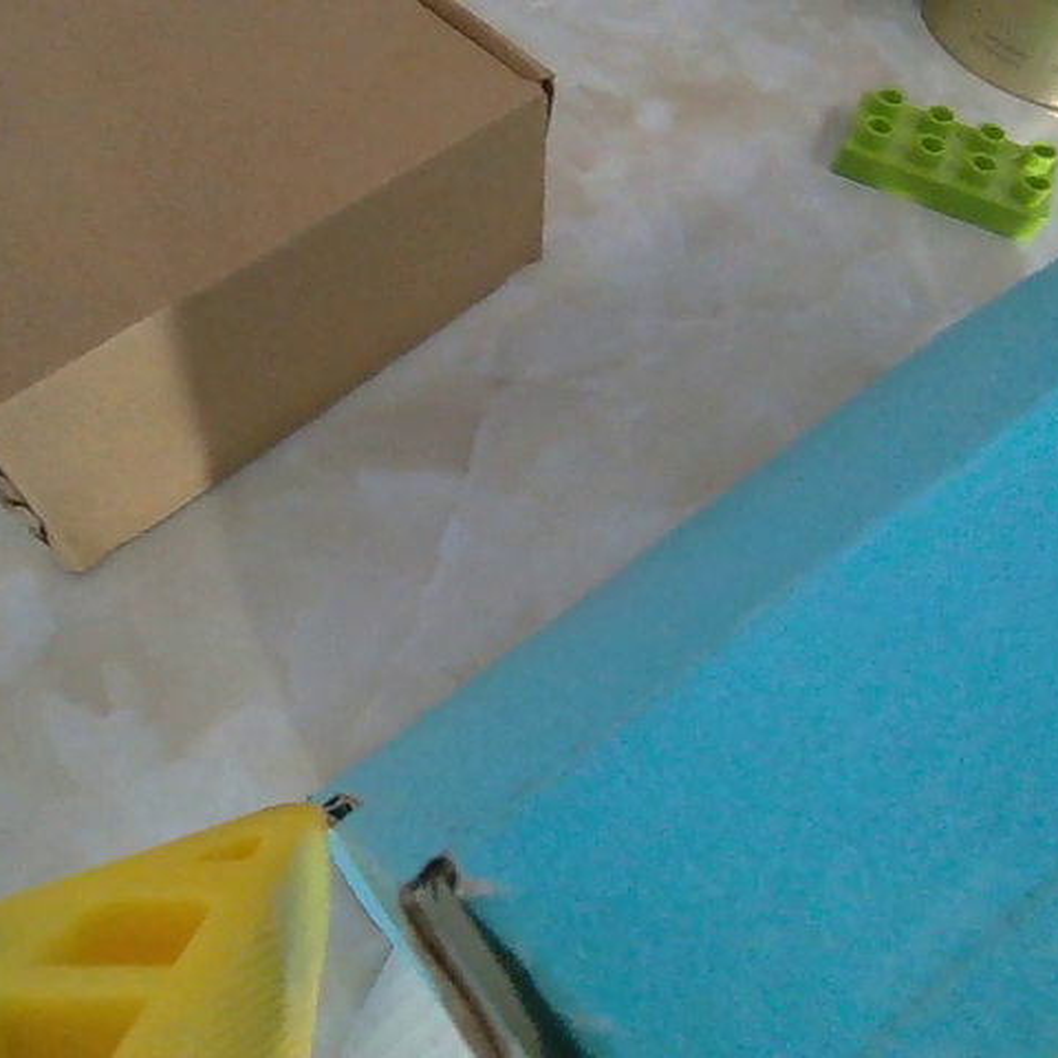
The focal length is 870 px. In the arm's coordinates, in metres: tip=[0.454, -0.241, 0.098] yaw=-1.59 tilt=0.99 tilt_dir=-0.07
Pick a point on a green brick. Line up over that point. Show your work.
Green brick: pixel (911, 153)
Spot straight below the gripper: (442, 935)
Error right in the image: about 0.137 m
Error up in the image: about 0.217 m
Image right, in the arm's axes = (cos(yaw), sin(yaw)) = (cos(-1.59), sin(-1.59)) = (-0.019, -1.000)
Image up, in the arm's axes = (-sin(yaw), cos(yaw)) = (1.000, -0.019)
Move = error right * image right + error up * image up = 0.137 * (-0.019, -1.000) + 0.217 * (1.000, -0.019) = (0.214, -0.141) m
Goal = tip + move = (0.454, -0.241) + (0.214, -0.141) = (0.668, -0.382) m
Distance to move = sqrt(0.214^2 + (-0.141)^2) = 0.256 m
Lined up before the move (within 0.02 m)? 0.256 >= 0.02, so no
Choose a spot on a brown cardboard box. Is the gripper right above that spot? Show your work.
Brown cardboard box: pixel (137, 230)
Spot straight below the gripper: (442, 935)
Error right in the image: about -0.066 m
Error up in the image: about 0.122 m
Image right, in the arm's axes = (cos(yaw), sin(yaw)) = (cos(-1.59), sin(-1.59)) = (-0.019, -1.000)
Image up, in the arm's axes = (-sin(yaw), cos(yaw)) = (1.000, -0.019)
Move = error right * image right + error up * image up = -0.066 * (-0.019, -1.000) + 0.122 * (1.000, -0.019) = (0.123, 0.064) m
Goal = tip + move = (0.454, -0.241) + (0.123, 0.064) = (0.577, -0.177) m
Distance to move = sqrt(0.123^2 + 0.064^2) = 0.139 m
Lined up (within 0.02 m)? 0.139 >= 0.02, so no
